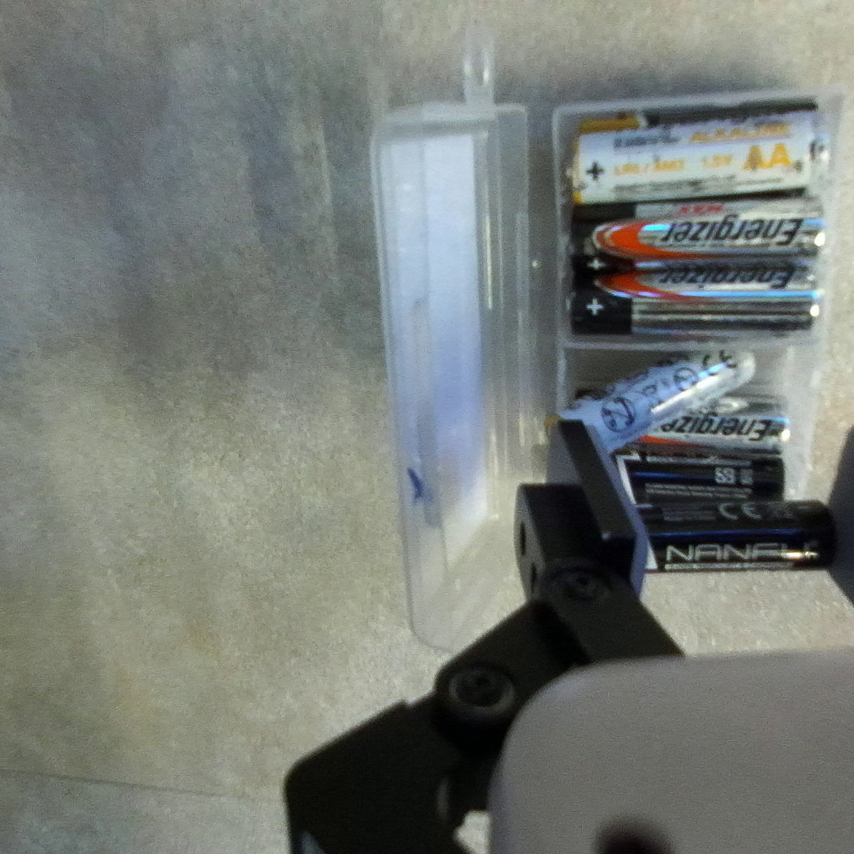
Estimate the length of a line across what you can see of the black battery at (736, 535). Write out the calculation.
True size ≈ 1.3 cm
Edge pixels: (736, 501), (738, 570)
Apparent size = √((738 - 736)² + (570 - 501)²) = 69 px
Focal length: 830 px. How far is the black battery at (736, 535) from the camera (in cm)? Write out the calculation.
Distance = focal length × true size / apparent size = 830 × 1.3 / 69 = 15.6 cm
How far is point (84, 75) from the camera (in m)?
0.227
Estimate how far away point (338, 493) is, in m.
0.249
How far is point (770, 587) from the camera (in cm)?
22.1
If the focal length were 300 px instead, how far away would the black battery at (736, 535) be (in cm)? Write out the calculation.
Distance = focal length × true size / apparent size = 300 × 1.3 / 69 = 5.7 cm
